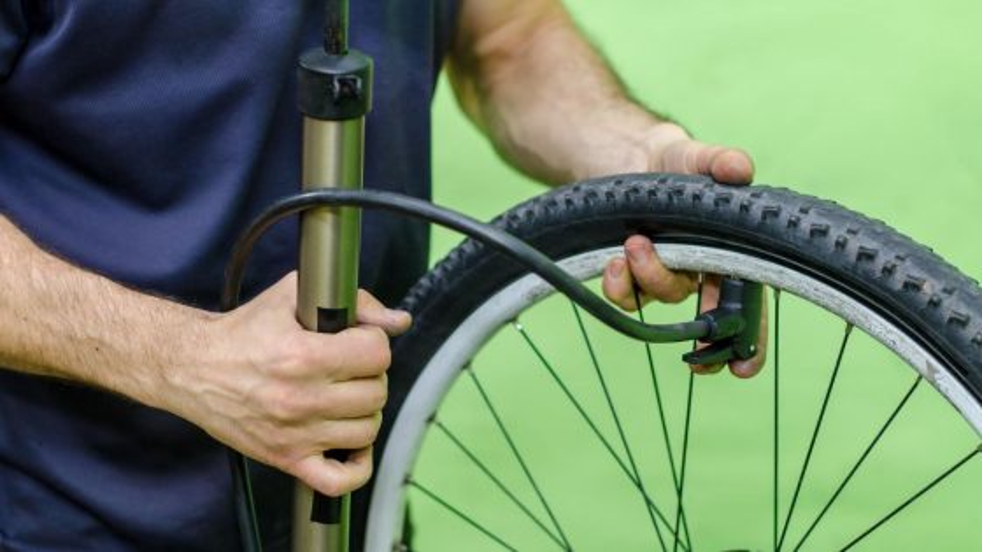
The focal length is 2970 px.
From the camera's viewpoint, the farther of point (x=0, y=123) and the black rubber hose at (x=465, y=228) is point (x=0, y=123).
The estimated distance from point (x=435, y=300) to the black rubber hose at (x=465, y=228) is 1.2 feet.
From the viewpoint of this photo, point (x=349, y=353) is 7.0 feet away.
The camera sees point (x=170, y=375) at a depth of 7.3 feet.
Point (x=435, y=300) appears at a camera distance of 7.7 feet.
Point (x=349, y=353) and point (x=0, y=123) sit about 1.4 feet from each other.
